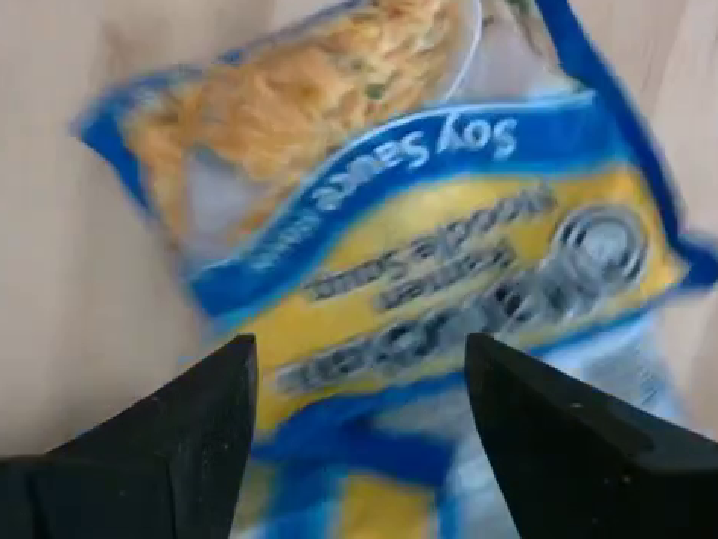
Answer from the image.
<question>Where does the soy sauce packet at (408, 248) sit laterally compared with the fingertips (metres)? Round it.</question>
<answer>0.01 meters right</answer>
<question>From the tips of the fingers, how far forward along the approach axis is the soy sauce packet at (408, 248)?
(A) 0.02 meters
(B) 0.04 meters</question>
<answer>(A) 0.02 meters</answer>
<question>wrist camera: gripper needs up or down to point at the soy sauce packet at (408, 248)?
(A) down
(B) up</question>
<answer>(B) up</answer>
